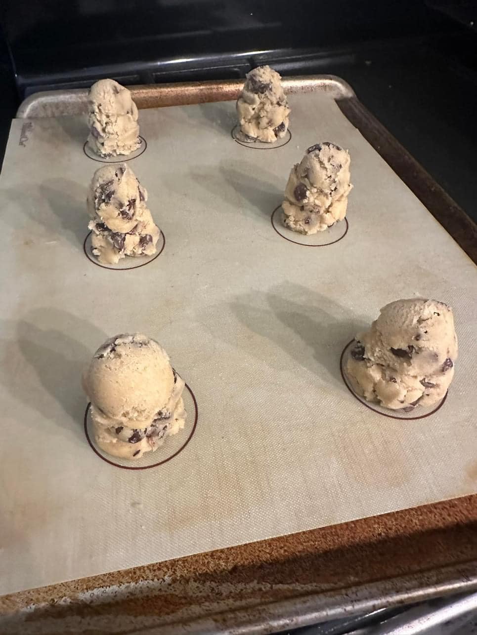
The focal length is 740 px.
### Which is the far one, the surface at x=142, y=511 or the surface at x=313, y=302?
surface at x=313, y=302

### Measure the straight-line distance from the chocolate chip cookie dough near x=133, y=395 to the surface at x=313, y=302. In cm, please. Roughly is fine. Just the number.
13

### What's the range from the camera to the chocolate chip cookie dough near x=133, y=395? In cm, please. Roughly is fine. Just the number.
33

